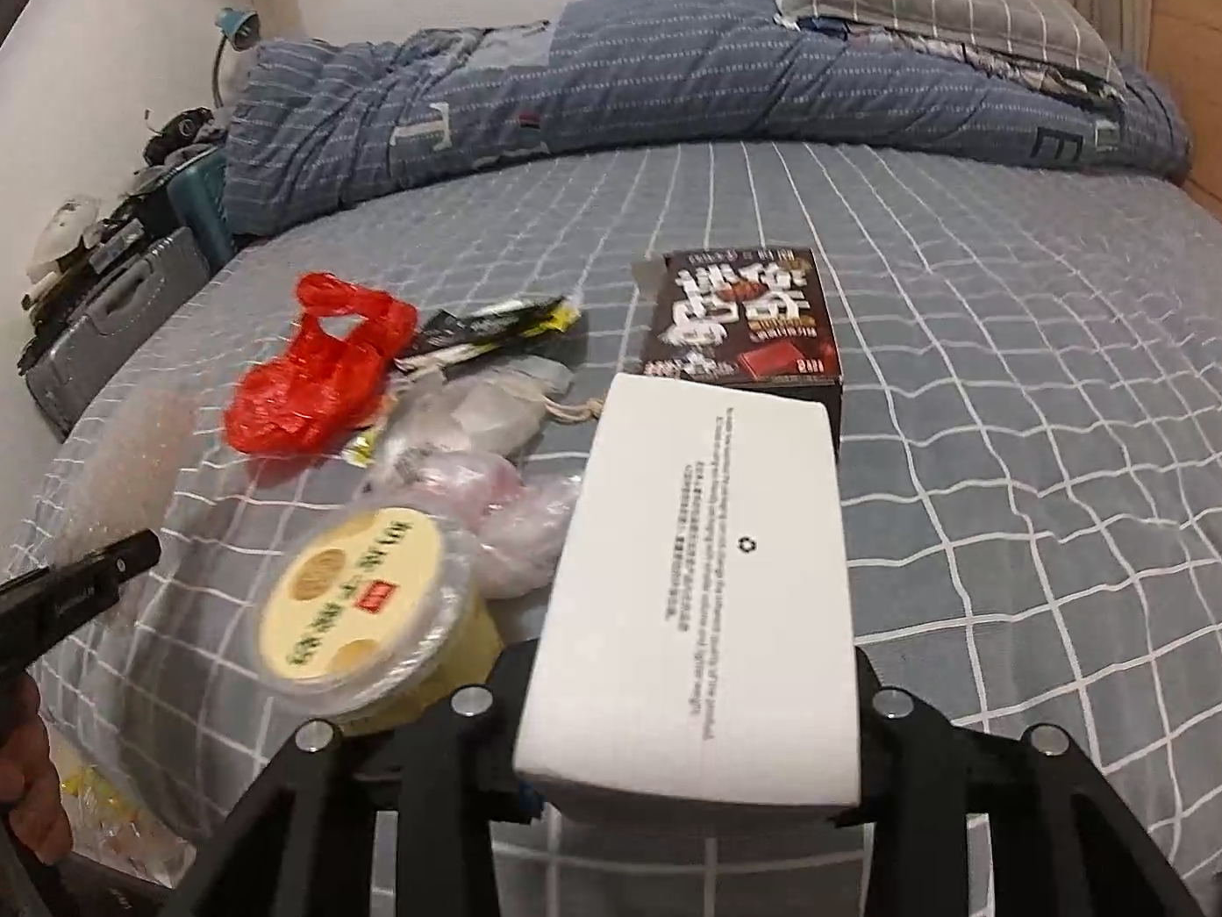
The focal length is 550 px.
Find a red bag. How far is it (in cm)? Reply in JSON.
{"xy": [315, 380], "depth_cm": 28.2}
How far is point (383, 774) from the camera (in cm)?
6.5
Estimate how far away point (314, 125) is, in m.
0.662
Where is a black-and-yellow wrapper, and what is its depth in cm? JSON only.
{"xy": [497, 327], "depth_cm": 32.4}
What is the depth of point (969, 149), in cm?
72.4
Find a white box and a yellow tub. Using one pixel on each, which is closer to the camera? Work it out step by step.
White box: pixel (699, 589), depth ≈ 8.5 cm
Yellow tub: pixel (367, 598), depth ≈ 13.7 cm
Compare the depths: 8.5 < 13.7
Closer to the camera: white box
